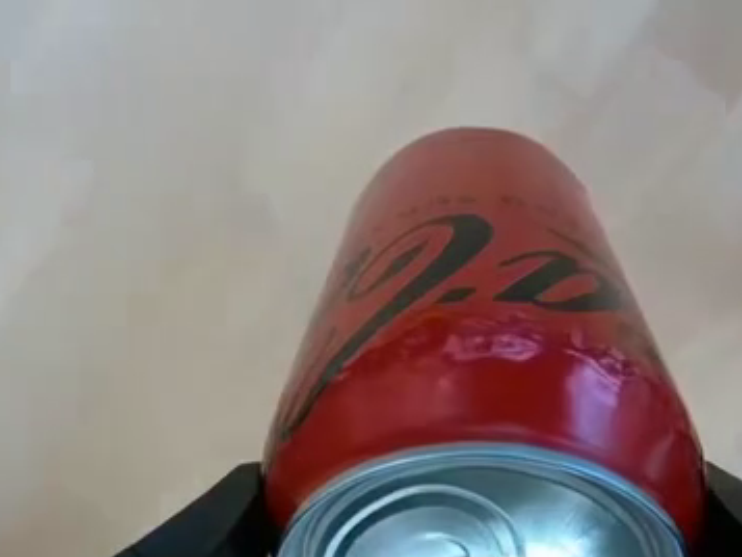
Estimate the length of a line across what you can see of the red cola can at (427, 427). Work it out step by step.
Actual size ≈ 5.2 cm
Edge pixels: (273, 427), (691, 427)
Apparent size = 691 − 273 = 418 px
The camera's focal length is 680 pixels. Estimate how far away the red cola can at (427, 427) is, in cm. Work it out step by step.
Distance = focal length × actual size / apparent size = 680 × 5.2 / 418 = 8.5 cm
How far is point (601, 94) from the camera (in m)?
0.255
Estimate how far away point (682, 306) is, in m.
0.273
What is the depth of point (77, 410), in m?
0.273
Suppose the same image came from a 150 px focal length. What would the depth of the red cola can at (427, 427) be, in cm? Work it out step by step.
Distance = focal length × actual size / apparent size = 150 × 5.2 / 418 = 1.9 cm
